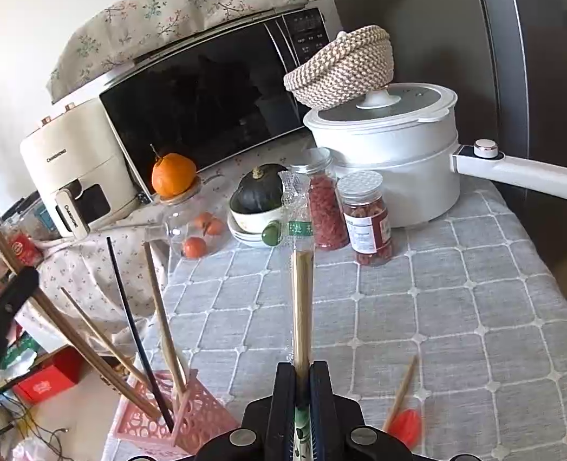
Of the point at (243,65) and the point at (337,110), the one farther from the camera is the point at (243,65).
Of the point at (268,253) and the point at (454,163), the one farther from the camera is the point at (268,253).
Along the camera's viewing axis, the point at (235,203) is 561 millimeters out.
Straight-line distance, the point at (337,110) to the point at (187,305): 379 millimeters.
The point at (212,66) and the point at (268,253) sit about 364 millimeters from each other.
